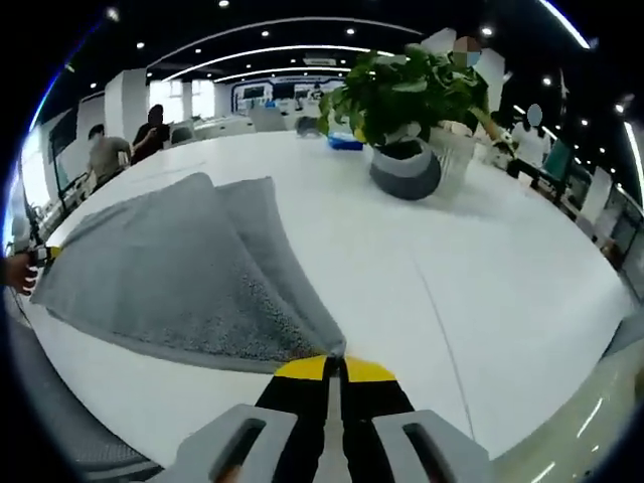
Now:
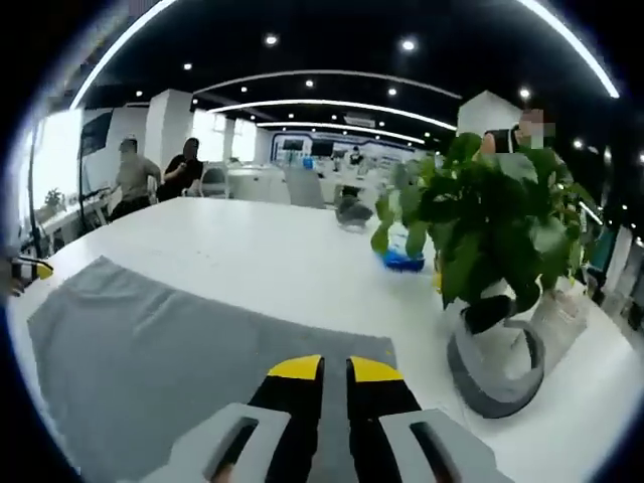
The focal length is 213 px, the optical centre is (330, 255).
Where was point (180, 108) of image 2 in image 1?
[136, 85]
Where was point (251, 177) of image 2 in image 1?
[217, 127]
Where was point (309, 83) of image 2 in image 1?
[265, 33]
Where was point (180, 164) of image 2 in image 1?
[149, 130]
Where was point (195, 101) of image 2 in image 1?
[150, 74]
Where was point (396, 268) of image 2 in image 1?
[341, 148]
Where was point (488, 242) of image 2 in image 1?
[375, 97]
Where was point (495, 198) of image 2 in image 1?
[378, 75]
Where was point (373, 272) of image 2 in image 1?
[323, 151]
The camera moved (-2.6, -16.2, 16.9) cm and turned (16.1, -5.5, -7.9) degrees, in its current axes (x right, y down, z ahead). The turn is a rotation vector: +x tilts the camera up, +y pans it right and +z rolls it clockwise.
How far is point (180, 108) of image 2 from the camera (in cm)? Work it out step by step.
Same point in image 1: (136, 85)
Lens distortion: too large to triangulate
Depth by eye ≈ 245.1 cm
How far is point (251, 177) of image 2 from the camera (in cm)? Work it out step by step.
Same point in image 1: (217, 127)
Lens distortion: too large to triangulate
Depth by eye ≈ 240.8 cm
